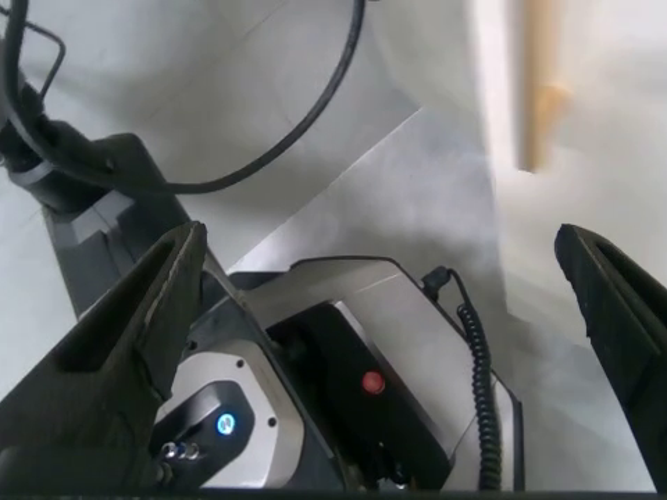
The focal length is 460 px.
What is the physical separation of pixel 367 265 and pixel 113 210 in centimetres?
32.1

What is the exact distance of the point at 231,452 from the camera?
393 mm

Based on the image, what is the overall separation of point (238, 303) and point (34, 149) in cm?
24.1

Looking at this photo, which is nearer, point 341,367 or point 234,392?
point 234,392

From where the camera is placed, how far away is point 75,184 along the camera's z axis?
0.491 m

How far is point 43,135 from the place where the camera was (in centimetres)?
44.9

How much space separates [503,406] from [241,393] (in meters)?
0.305

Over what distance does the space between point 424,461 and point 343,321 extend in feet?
0.643

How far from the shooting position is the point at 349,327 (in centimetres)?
60.8

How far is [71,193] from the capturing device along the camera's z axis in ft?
1.619

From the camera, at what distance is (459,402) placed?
1.749 ft

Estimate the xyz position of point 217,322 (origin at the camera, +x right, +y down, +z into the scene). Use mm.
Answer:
(-111, 70, 446)

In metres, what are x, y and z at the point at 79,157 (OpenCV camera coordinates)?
(-0.265, -0.097, 0.487)

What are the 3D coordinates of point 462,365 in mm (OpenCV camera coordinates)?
(155, 139, 544)

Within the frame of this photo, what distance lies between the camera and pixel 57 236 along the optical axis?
0.512 metres

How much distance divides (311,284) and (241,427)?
275 millimetres

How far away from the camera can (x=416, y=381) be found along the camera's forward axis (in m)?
0.558

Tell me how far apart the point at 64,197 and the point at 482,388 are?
0.503 m

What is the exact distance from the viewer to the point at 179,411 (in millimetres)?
410

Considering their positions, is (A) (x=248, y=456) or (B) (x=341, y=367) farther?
(B) (x=341, y=367)

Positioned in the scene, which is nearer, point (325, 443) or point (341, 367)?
point (325, 443)
